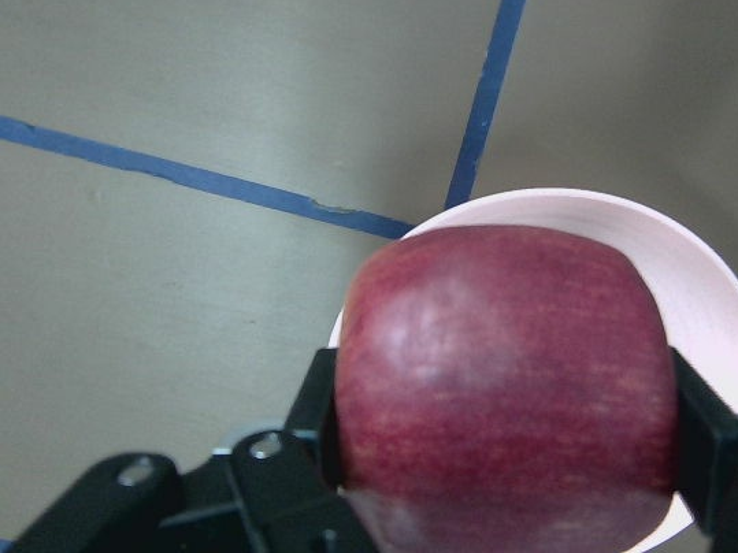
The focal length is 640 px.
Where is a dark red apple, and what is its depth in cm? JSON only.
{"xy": [507, 382], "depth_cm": 11.4}
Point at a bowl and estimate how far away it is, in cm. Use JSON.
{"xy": [707, 312], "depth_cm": 28.7}
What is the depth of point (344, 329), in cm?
13.9
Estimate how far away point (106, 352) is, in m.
0.31
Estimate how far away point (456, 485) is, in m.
0.12
